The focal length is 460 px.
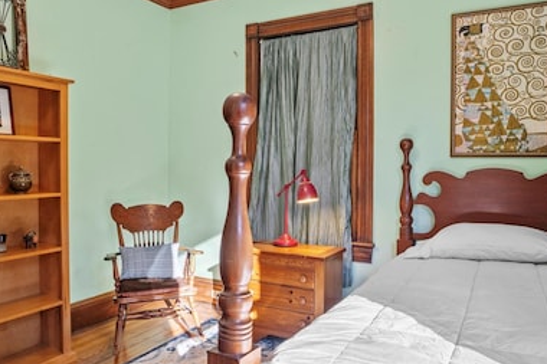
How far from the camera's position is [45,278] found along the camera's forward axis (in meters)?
2.88

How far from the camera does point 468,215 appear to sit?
284 centimetres

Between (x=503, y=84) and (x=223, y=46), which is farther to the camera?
(x=223, y=46)

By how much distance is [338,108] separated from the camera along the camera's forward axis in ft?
10.8

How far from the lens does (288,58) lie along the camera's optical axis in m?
3.50

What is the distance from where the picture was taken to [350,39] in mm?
3276

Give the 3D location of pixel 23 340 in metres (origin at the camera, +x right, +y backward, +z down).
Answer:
(-1.53, -2.82, 0.97)

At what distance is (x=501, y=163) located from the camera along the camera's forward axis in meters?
2.82

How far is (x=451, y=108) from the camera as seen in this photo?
116 inches

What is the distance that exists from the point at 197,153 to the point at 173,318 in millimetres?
1365

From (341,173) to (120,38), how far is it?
2030 millimetres

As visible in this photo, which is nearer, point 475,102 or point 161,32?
point 475,102

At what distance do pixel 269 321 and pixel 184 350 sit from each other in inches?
22.3

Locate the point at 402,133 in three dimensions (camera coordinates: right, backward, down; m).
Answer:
(0.87, -3.10, -0.33)

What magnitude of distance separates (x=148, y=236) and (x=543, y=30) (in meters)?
3.00

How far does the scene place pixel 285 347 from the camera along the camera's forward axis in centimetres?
128

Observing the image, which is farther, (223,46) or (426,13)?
(223,46)

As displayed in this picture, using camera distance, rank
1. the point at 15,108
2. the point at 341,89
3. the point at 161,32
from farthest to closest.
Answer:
the point at 161,32, the point at 341,89, the point at 15,108

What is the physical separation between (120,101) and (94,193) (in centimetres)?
75

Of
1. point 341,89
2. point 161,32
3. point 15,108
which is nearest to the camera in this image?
point 15,108

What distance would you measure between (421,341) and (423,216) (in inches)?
73.0

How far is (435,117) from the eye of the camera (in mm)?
2993

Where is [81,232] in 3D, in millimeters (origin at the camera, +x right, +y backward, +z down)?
(-1392, -3309, 361)
